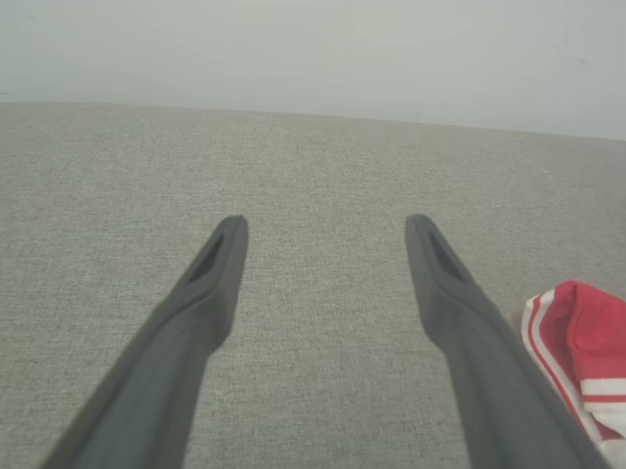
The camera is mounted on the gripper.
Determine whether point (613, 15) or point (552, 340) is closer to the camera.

point (552, 340)

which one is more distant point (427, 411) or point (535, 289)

point (535, 289)

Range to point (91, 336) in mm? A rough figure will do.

217 millimetres

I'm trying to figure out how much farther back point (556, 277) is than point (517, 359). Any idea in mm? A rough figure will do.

216 millimetres

